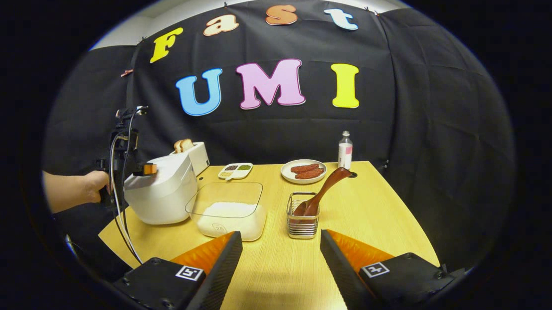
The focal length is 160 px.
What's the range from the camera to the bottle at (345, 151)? 64.3 centimetres
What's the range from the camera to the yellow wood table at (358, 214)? 39.7 centimetres
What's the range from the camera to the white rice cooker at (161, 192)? 37.5 centimetres
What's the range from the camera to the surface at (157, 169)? 45.0 centimetres
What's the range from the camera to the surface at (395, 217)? 33.8 centimetres
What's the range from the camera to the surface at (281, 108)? 83.8 centimetres
